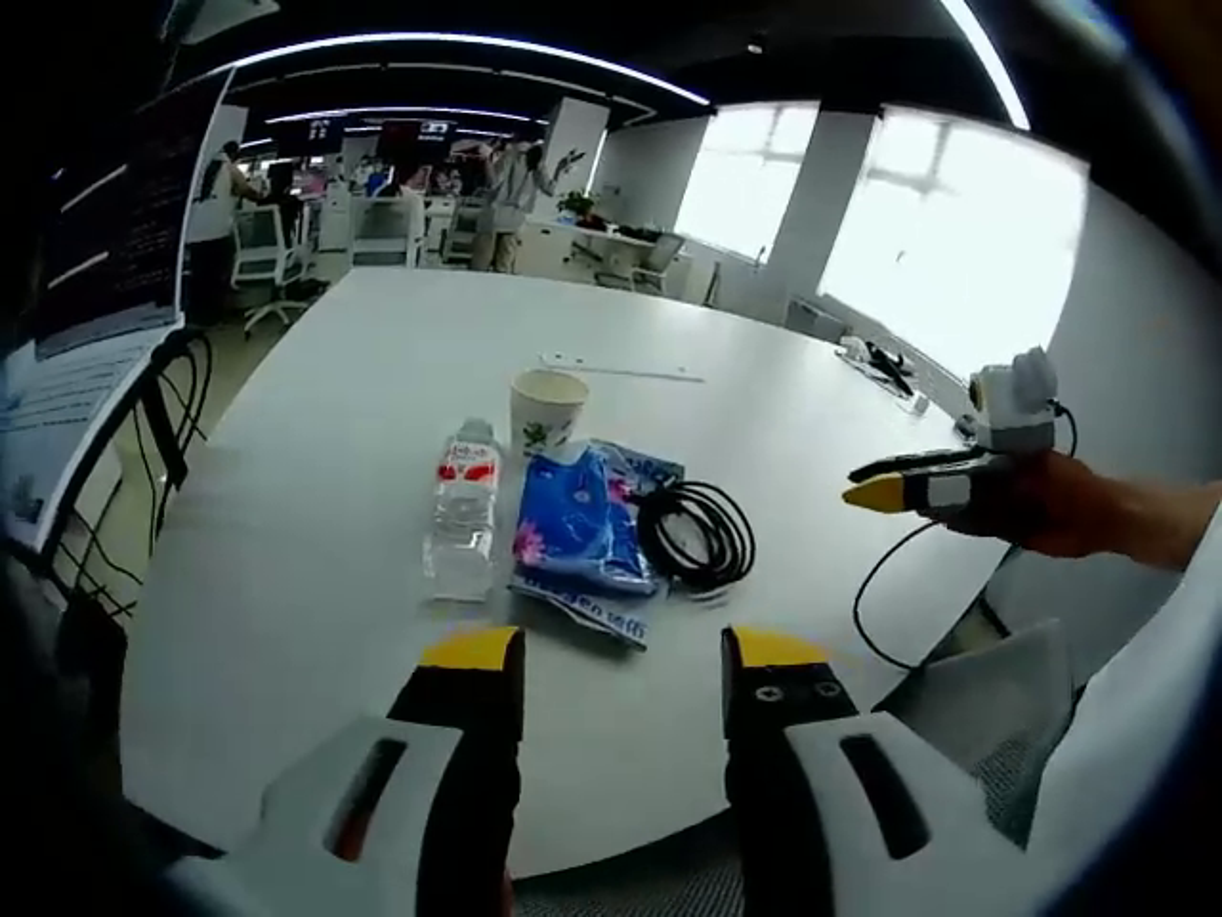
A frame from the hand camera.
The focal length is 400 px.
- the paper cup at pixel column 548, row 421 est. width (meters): 0.061
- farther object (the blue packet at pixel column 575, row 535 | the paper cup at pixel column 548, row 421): paper cup
